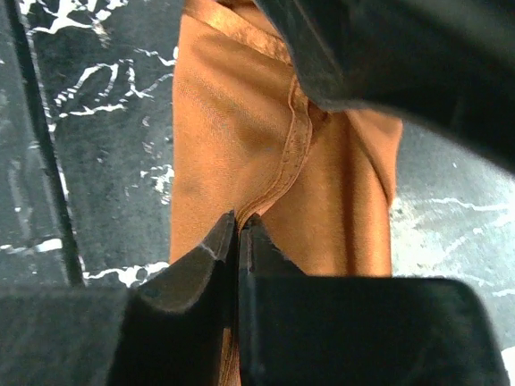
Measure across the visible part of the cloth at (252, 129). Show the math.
Physical size ≈ 8.9 cm
Edge pixels: (173, 123), (398, 142)
Size in pixels = √((398 − 173)² + (142 − 123)²) = 226 px
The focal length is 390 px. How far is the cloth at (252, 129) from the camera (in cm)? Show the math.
Distance from the camera = focal length × physical size ÷ size in pixels = 390 × 8.9 ÷ 226 = 15.4 cm
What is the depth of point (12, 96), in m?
0.191
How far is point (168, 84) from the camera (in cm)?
17.5
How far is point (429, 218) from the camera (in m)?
0.163
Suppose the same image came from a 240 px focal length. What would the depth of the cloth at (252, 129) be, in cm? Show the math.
Distance from the camera = focal length × physical size ÷ size in pixels = 240 × 8.9 ÷ 226 = 9.5 cm
